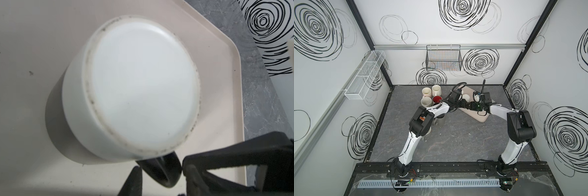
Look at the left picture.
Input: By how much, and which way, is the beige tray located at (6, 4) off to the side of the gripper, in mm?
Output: 132 millimetres to the left.
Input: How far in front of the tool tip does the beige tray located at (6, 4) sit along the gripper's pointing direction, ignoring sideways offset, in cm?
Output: Approximately 9.2 centimetres.
